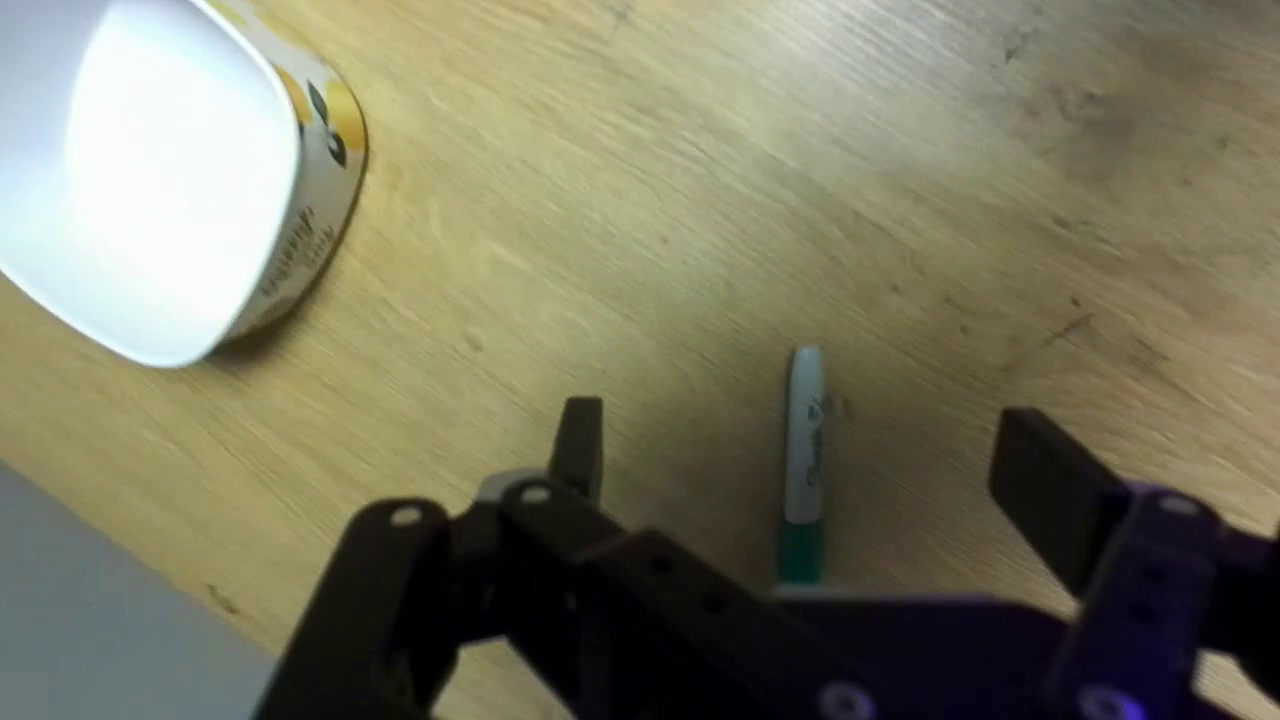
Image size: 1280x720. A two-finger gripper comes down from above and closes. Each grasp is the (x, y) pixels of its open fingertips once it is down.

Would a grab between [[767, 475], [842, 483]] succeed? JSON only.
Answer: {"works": true}

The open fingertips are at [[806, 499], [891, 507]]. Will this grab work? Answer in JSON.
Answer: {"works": false, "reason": "finger_hits_object"}

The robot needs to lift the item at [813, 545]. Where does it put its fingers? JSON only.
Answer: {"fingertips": [[763, 464], [847, 472]]}

